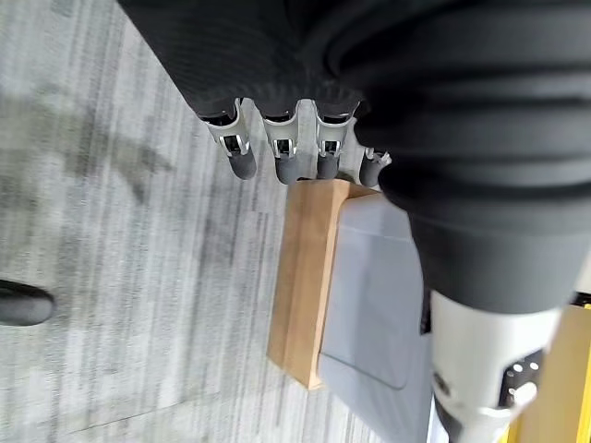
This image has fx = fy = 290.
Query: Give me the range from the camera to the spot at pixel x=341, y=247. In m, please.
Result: 0.601 metres, roughly.
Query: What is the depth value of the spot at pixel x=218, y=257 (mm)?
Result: 654 millimetres.
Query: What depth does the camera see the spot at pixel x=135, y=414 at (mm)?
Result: The camera is 580 millimetres from the spot at pixel x=135, y=414.
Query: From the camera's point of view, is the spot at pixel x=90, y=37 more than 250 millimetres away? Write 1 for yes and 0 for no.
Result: 1
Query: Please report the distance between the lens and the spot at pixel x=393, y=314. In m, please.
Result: Its depth is about 0.469 metres.
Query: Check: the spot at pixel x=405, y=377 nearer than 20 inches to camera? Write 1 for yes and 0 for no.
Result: 1
